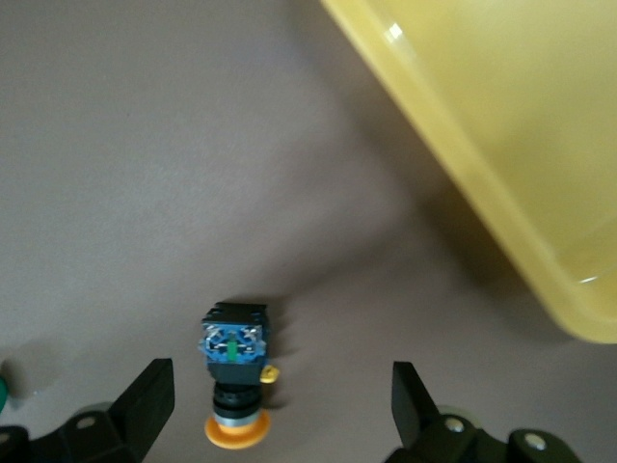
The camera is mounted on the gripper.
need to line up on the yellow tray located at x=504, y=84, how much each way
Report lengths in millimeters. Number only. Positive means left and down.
(-114, -134)
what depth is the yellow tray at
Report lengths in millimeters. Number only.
196
